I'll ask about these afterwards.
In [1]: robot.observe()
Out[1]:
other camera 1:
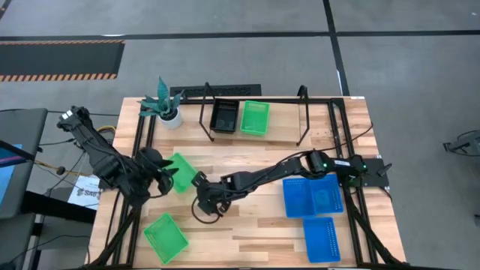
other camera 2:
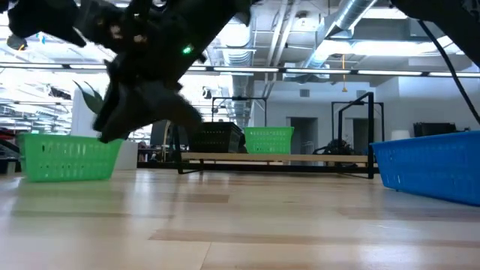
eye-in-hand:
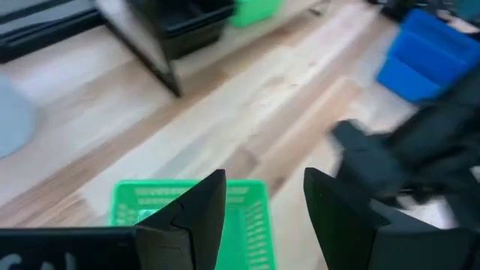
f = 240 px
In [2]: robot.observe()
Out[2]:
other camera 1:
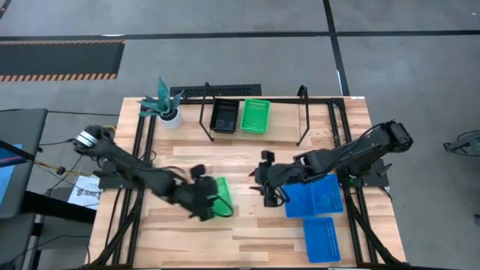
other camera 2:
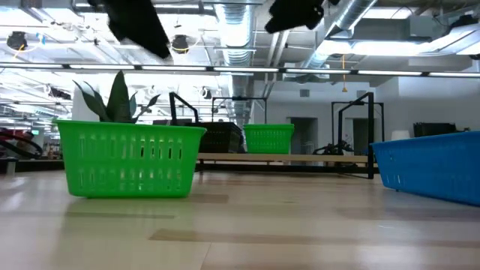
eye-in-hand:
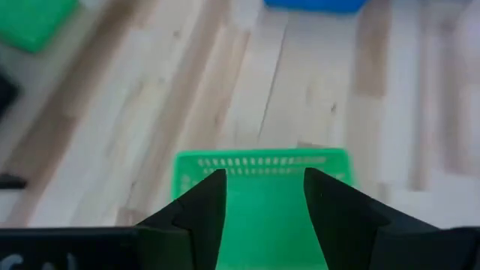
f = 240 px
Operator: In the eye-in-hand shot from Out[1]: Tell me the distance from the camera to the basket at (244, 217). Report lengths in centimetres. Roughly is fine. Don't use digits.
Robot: thirty centimetres
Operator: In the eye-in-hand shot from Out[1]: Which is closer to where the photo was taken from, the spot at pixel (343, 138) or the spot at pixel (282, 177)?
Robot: the spot at pixel (343, 138)
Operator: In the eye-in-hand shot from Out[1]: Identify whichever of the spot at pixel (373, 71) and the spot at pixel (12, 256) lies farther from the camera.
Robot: the spot at pixel (373, 71)
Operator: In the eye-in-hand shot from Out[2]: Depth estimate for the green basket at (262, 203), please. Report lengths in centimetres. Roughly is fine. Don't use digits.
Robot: twenty-four centimetres
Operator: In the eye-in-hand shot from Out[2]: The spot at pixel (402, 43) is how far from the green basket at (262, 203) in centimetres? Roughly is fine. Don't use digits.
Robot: twenty-seven centimetres
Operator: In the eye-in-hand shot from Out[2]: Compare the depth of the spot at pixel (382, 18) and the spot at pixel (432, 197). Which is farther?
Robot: the spot at pixel (382, 18)
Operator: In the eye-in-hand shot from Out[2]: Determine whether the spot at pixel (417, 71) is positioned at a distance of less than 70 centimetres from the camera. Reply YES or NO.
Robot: YES
